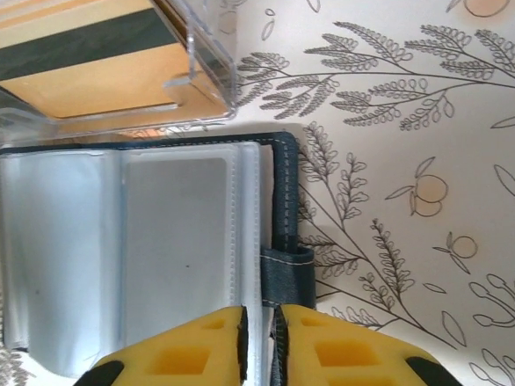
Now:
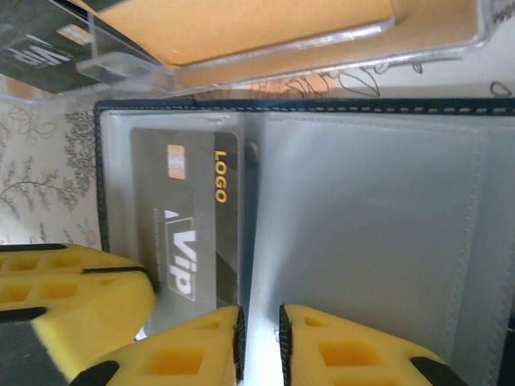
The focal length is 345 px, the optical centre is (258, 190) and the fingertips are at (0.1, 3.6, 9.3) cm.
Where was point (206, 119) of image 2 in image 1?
[90, 155]
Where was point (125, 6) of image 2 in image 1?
[17, 79]
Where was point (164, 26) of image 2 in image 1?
[46, 92]
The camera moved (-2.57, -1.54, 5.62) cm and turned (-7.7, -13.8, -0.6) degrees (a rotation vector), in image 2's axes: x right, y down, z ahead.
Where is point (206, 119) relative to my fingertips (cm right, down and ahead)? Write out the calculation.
In image 1: (90, 155)
Lens distortion: too large to triangulate
Estimated depth ≈ 10.7 cm
Right of the camera = (x - centre x) * depth / focal length = (206 - 258) * 10.7 / 345 = -1.6 cm
Down from the camera = (y - centre y) * depth / focal length = (119 - 190) * 10.7 / 345 = -2.2 cm
From the fingertips = (right, down, depth) - fingertips = (-1.6, -2.2, 10.7) - (0.1, 3.6, 9.3) = (-1.7, -5.8, 1.4) cm
Would closing now pinch that exact spot? no
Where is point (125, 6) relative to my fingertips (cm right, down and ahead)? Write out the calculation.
In image 1: (17, 79)
Lens distortion: small
Without the rotation = (17, 79) rotated by (7.7, 13.8, 0.6) degrees = (118, 41)
Shift in y = 41 - 6 = 35 px
Pixels from centre = 41 - 190 = -149 px
Depth = (focal length * move down - pixels from centre * move ahead) / shift = (345 * (-1.54) - (-149) * 5.62) / 35 = (-531.3 - (-837.38)) / 35 = 306.08 / 35 = 8.7 cm
Right of the camera = (x - centre x) * depth / focal length = (125 - 258) * 8.7 / 345 = -3.4 cm
Down from the camera = (y - centre y) * depth / focal length = (6 - 190) * 8.7 / 345 = -4.6 cm
From the fingertips = (right, down, depth) - fingertips = (-3.4, -4.6, 8.7) - (0.1, 3.6, 9.3) = (-3.5, -8.2, -0.6) cm
Would closing now pinch that exact spot? no
